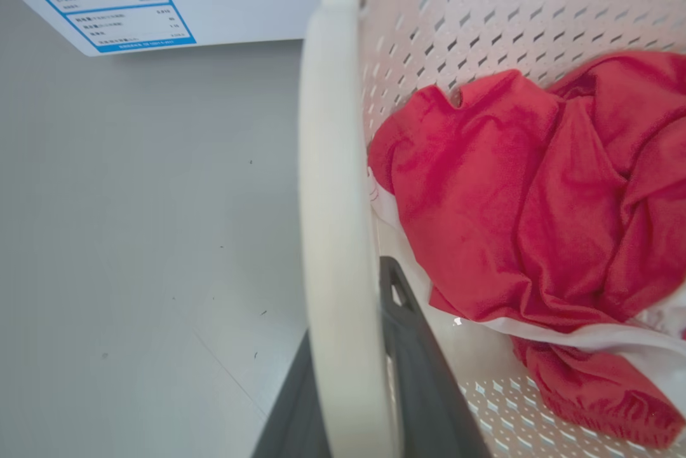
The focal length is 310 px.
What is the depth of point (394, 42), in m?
0.131
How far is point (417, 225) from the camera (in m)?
0.190
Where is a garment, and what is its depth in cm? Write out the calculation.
Location: (568, 191)
Edges: (517, 357), (613, 54)
Span in the image = √((613 − 517)² + (357 − 54)²) = 318 px
Real span ≈ 18.7 cm
Distance from the camera = focal length × real span ÷ span in the image = 310 × 18.7 ÷ 318 = 18.2 cm
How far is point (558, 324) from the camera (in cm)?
16.2
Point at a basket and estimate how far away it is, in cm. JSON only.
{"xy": [382, 58], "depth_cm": 13.3}
